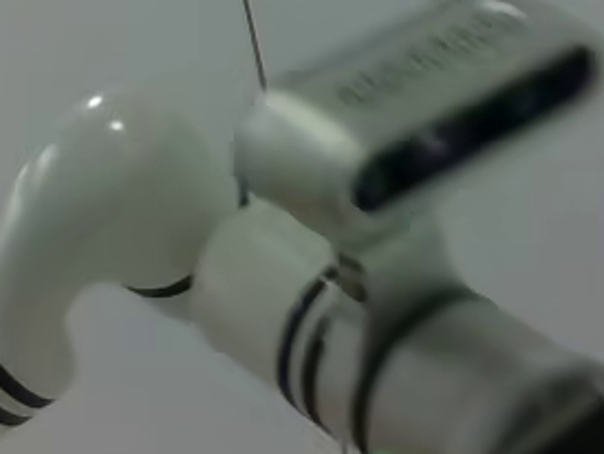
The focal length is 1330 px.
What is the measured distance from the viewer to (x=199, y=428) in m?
0.828

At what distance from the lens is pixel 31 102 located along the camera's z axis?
0.848m

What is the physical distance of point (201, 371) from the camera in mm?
832

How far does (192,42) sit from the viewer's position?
863 millimetres

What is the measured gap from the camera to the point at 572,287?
866mm

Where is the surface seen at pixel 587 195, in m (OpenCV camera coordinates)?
(0.187, -0.021, 0.876)

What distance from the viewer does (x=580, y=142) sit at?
881mm

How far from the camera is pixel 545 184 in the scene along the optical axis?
0.874 meters

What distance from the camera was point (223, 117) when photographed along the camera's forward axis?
85.8 centimetres

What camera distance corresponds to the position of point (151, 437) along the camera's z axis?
824mm
